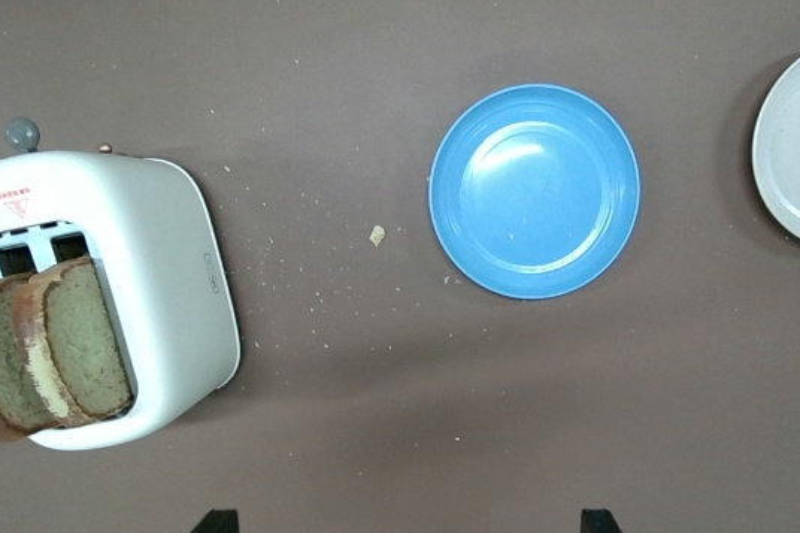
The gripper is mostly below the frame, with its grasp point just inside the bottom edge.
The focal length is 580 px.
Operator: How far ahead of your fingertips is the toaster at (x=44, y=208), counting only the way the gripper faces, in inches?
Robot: 9.9 in
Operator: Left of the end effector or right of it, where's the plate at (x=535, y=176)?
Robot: Right
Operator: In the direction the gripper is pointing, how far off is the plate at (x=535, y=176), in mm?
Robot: 403 mm
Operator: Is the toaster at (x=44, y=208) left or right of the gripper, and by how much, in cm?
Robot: Left 27.6 cm
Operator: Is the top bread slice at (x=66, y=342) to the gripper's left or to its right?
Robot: Left
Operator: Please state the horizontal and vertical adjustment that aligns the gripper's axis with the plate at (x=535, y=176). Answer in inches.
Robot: Right 3.6 in; up 5.8 in
